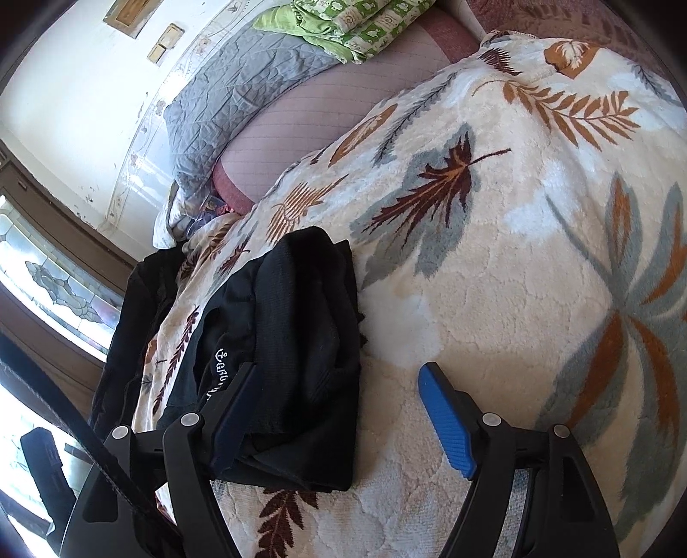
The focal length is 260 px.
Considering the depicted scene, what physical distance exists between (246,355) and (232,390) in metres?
0.068

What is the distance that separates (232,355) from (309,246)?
0.088 m

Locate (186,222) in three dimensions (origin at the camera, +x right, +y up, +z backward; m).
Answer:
(-0.511, 0.244, -0.750)

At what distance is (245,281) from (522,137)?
0.745ft

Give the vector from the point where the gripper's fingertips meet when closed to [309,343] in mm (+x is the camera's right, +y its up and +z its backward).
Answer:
(-17, 11, -12)

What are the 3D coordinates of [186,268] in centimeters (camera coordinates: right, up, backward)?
(-47.4, 8.2, -72.0)

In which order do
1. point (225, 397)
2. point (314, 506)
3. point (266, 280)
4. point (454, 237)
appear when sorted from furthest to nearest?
point (266, 280)
point (454, 237)
point (314, 506)
point (225, 397)

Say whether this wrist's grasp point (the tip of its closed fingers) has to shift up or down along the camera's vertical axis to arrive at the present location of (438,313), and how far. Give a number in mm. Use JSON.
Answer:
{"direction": "up", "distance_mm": 27}

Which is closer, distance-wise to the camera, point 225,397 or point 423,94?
point 225,397

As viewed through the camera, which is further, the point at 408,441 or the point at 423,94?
the point at 423,94

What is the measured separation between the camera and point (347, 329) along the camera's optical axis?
14.4cm

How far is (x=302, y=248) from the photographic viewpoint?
0.172 meters

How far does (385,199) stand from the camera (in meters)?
0.225

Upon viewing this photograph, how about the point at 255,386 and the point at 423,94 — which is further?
the point at 423,94

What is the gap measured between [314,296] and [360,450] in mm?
91

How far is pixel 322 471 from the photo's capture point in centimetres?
10.0

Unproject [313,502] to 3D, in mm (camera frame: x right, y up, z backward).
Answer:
(-14, -111, -109)

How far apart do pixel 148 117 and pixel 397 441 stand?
1.225 meters

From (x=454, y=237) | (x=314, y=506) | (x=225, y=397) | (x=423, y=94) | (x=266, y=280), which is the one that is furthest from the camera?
(x=423, y=94)

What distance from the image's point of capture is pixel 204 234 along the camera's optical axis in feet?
2.364

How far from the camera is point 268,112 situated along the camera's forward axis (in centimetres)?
51.5

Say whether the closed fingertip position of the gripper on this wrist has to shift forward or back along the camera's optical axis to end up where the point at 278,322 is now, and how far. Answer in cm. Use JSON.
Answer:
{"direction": "forward", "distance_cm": 2.2}

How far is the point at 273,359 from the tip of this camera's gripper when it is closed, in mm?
41

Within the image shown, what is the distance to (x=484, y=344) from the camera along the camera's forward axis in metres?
0.102

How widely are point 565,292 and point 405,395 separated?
0.289 feet

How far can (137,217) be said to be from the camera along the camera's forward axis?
104.2cm

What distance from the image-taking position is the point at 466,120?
0.188 metres
